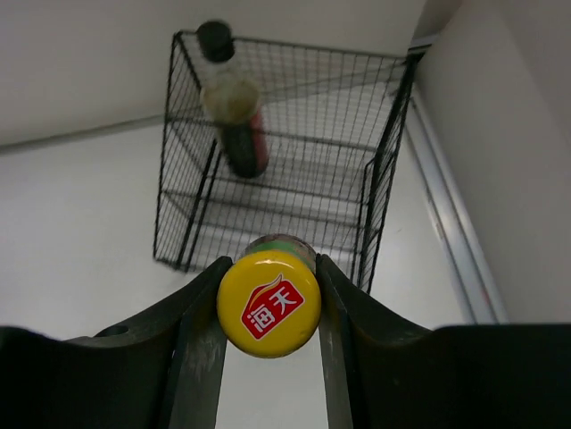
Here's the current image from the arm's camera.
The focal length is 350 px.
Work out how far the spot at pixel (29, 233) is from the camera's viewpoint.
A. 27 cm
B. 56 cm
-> B
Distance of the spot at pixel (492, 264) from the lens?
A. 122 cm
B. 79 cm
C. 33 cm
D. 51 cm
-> D
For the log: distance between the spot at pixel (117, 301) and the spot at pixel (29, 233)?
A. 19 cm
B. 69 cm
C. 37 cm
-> A
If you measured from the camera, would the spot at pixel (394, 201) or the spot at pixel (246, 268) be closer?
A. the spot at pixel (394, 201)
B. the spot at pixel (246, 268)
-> B
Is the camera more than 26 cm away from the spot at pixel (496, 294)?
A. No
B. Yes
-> B
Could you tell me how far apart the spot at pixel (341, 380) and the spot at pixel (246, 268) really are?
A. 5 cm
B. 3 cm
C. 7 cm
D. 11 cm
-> A
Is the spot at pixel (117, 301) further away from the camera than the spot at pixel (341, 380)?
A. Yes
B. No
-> A
